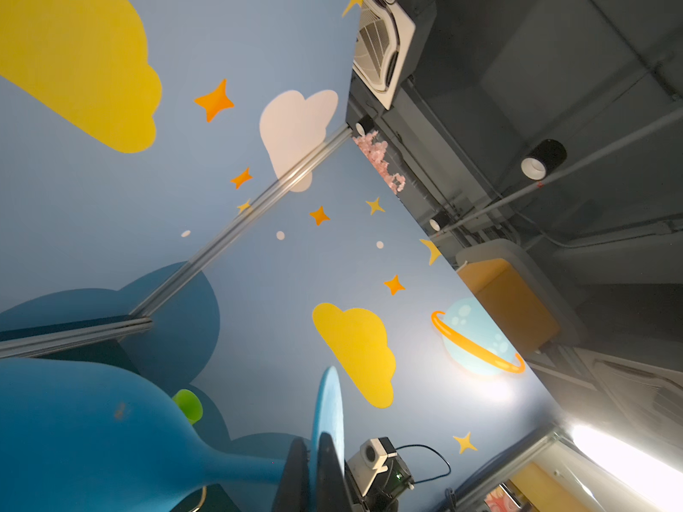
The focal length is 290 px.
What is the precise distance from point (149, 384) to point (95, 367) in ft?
0.075

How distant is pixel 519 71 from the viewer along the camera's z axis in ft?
8.610

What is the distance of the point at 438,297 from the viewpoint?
893 mm

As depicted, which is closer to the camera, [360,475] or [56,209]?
[56,209]

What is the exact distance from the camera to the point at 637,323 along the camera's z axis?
248.7 cm

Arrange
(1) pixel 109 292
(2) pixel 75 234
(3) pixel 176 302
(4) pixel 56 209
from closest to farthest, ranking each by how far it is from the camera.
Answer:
(4) pixel 56 209 → (2) pixel 75 234 → (1) pixel 109 292 → (3) pixel 176 302

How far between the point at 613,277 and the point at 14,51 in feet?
10.136

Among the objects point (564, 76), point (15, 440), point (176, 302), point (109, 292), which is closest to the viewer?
point (15, 440)

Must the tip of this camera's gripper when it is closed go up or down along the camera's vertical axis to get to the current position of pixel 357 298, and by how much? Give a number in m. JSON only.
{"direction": "down", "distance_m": 0.066}

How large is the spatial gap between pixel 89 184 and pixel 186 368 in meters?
0.641

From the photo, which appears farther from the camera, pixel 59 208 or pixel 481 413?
pixel 481 413

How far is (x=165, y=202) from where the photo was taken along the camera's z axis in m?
0.540

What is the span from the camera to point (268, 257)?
87.4cm

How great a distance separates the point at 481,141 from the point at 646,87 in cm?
103.2

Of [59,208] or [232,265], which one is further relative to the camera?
[232,265]

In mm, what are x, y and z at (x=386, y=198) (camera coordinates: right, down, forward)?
(128, -154, 906)

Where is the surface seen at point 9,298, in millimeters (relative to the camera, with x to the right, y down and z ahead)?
(-556, 64, 415)

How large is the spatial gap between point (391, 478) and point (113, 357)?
30.93 inches

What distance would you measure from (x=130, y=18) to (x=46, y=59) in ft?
0.278

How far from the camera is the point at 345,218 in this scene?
0.895m

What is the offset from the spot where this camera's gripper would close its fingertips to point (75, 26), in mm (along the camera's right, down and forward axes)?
(-228, -252, 165)

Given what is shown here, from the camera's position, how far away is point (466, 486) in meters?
0.843

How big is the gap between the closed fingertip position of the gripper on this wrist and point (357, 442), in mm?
896

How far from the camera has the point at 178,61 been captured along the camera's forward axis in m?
0.351

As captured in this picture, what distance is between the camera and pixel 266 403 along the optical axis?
0.840m

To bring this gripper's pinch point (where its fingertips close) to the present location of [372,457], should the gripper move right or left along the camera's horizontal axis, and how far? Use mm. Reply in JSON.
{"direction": "right", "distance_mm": 58}

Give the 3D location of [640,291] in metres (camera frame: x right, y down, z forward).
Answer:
(2.335, 0.276, 2.559)
